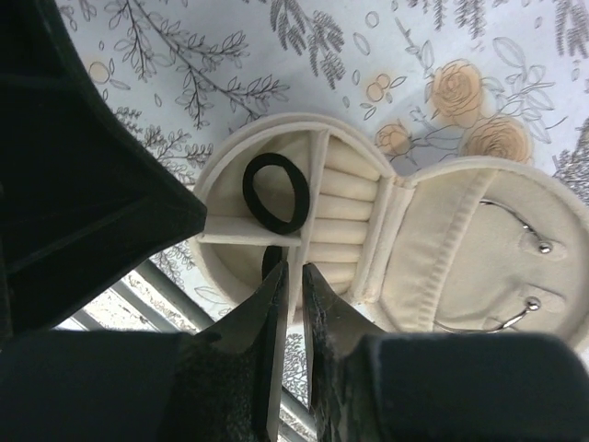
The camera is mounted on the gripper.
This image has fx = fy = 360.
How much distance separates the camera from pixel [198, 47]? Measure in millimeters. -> That's 164 mm.
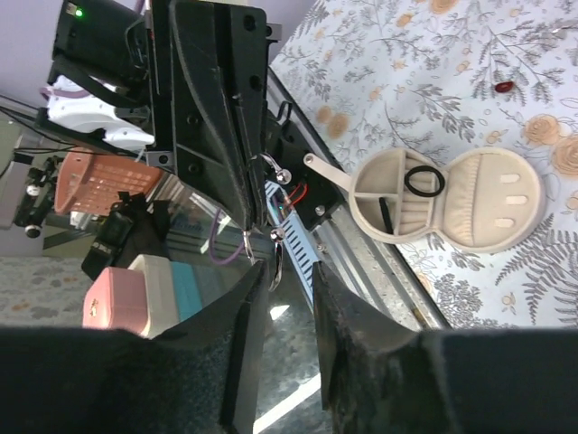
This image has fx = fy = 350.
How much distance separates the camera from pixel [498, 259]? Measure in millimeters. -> That's 330 mm.
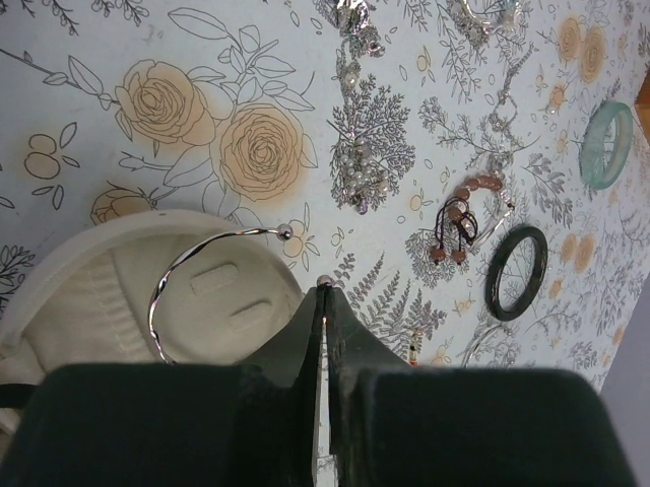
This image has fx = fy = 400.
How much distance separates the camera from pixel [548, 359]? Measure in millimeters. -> That's 403 mm.
